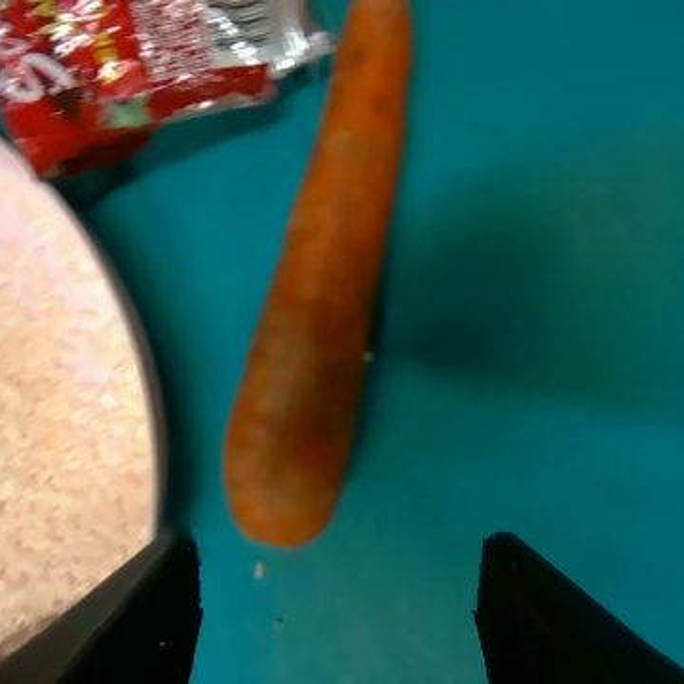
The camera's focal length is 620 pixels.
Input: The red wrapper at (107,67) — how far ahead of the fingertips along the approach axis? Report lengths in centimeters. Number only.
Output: 7.1
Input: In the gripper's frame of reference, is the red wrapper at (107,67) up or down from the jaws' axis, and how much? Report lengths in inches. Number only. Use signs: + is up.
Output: +2.7
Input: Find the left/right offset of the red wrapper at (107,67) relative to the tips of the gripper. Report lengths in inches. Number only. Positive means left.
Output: +1.9
